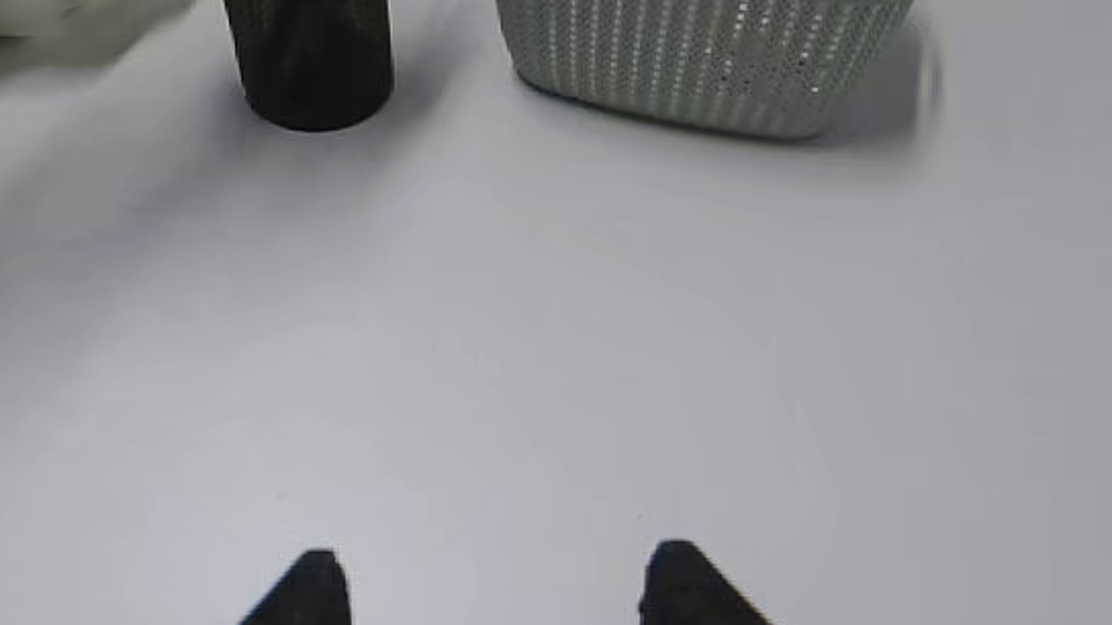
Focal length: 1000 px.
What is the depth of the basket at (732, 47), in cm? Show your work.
Real size ≈ 16.9 cm
Edge pixels: (512, 52), (877, 52)
Apparent size = 877 − 512 = 365 px
Distance from the camera = focal length × real size ÷ apparent size = 1000 × 16.9 ÷ 365 = 46.3 cm
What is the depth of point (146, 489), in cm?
37.1
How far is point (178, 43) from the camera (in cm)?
52.3
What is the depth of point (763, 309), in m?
0.429
